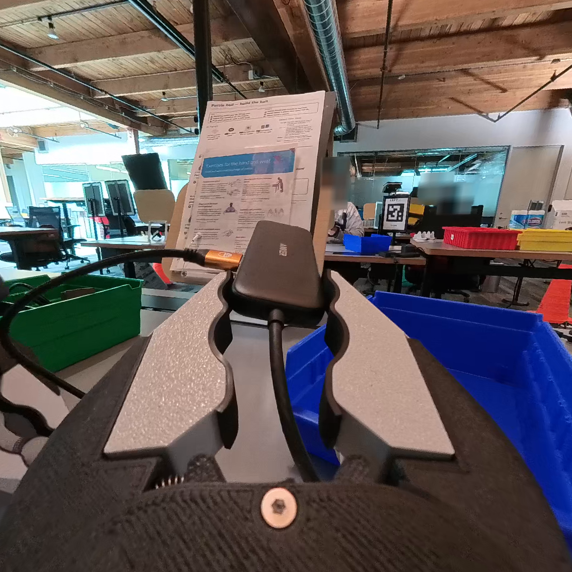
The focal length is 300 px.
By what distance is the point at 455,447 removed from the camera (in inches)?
2.43

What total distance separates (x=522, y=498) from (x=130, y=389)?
0.09m

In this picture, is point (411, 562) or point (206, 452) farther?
point (206, 452)

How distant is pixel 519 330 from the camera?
1.309ft

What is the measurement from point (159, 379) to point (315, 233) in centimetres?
51.4

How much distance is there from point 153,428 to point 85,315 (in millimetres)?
460

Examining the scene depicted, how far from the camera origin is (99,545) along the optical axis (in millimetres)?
42

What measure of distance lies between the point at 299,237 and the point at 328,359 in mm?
202

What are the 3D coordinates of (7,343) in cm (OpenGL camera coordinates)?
(-22.1, -4.7, -22.9)

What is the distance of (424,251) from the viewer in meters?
1.73

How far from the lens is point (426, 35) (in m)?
4.55

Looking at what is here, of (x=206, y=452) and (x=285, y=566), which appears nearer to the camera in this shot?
(x=285, y=566)

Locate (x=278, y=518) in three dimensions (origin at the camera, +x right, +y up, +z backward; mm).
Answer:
(-1, -41, -50)

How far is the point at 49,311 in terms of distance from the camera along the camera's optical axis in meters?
0.38

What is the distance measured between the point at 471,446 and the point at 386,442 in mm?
18

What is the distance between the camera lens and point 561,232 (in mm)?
1591

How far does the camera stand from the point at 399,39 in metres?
4.61

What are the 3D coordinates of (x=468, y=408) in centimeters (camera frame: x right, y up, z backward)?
(4.3, -2.9, -7.0)

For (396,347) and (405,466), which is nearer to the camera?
(405,466)

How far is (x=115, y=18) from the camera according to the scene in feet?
13.78

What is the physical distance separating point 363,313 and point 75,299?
0.45 metres
